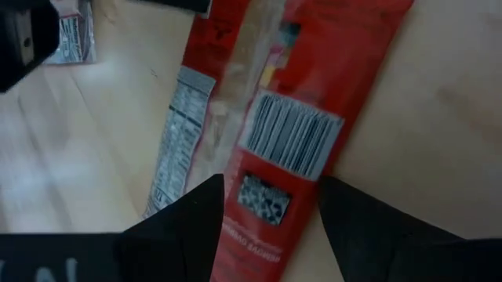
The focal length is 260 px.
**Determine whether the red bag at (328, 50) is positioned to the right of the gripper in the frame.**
yes

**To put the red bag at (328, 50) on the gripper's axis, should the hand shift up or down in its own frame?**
Go up.

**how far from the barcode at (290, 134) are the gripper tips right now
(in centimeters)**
Close to 2.4cm.

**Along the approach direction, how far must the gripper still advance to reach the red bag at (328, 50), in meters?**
0.011m or so.

